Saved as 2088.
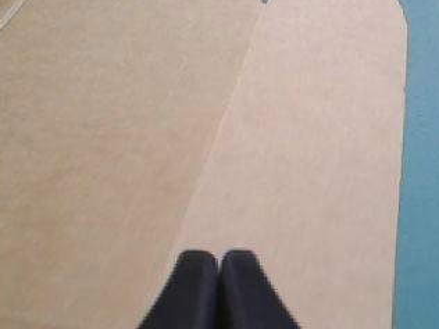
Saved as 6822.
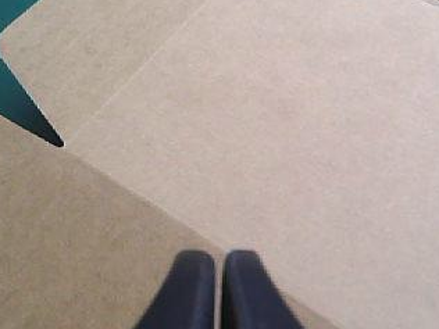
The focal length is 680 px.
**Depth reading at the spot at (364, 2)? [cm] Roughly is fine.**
37

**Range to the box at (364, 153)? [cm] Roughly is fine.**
32

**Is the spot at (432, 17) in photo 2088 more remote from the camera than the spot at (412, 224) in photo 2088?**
yes

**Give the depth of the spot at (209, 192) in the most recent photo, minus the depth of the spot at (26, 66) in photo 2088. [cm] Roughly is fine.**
-11

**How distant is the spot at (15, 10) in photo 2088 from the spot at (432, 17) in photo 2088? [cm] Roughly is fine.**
29

